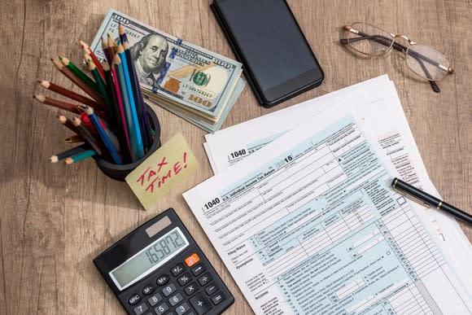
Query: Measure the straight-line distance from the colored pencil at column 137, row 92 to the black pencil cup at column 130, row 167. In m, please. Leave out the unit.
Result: 0.085
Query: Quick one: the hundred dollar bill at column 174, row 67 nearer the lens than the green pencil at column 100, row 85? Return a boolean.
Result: false
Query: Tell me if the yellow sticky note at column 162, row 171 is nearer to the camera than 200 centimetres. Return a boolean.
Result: true
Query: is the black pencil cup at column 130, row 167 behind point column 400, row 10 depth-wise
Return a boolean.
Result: false
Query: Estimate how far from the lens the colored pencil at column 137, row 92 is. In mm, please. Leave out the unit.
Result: 768
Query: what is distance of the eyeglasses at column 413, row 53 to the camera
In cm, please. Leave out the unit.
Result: 93.4
